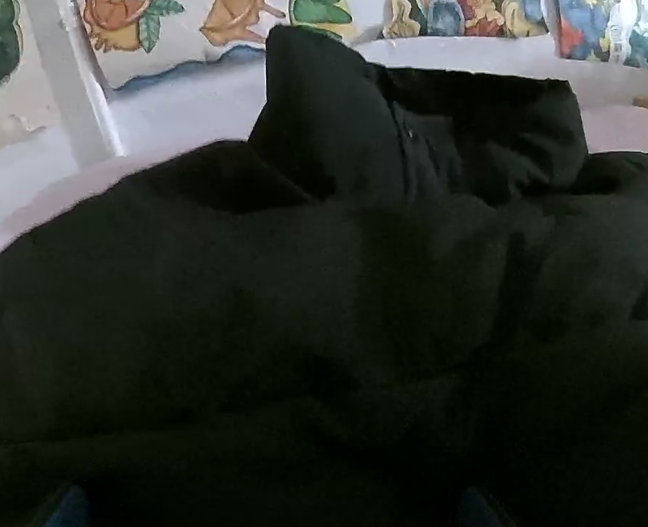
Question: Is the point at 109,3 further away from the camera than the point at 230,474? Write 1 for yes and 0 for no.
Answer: 1

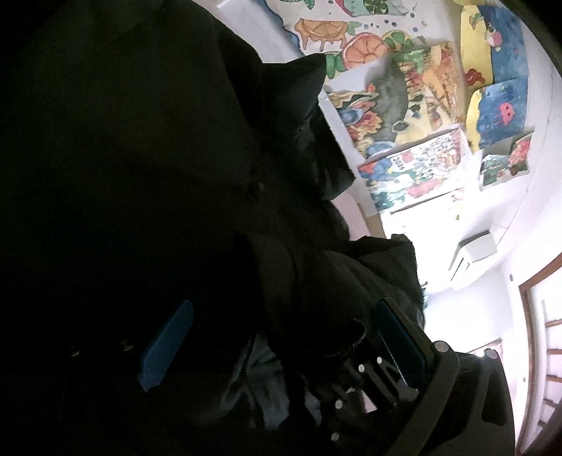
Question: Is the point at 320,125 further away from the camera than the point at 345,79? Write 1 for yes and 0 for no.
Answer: 0

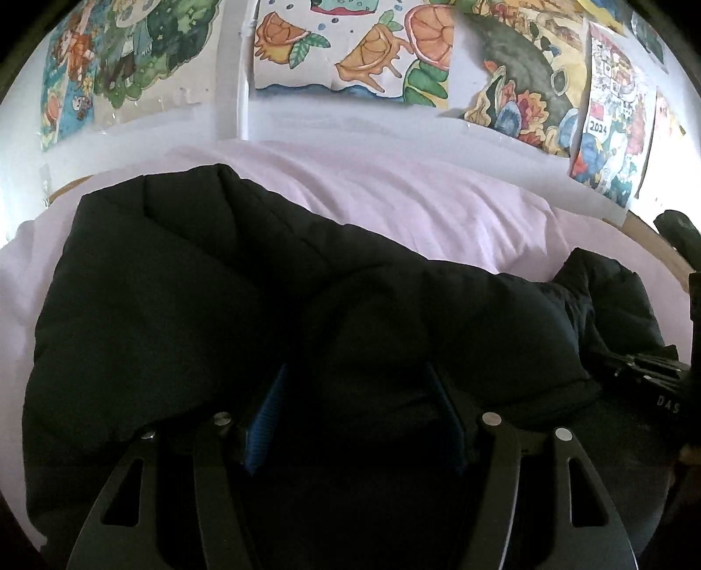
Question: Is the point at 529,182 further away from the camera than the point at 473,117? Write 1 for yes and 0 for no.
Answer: 1

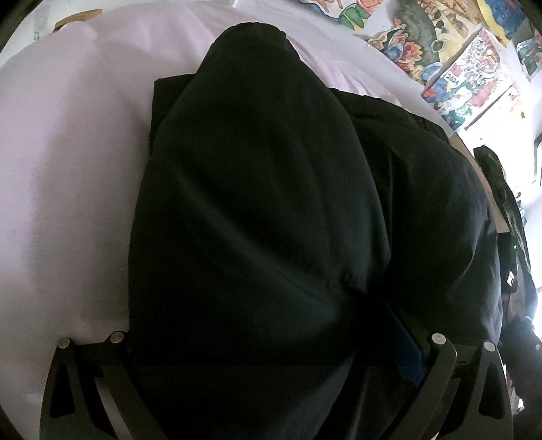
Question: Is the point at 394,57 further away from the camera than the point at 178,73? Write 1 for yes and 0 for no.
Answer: 1

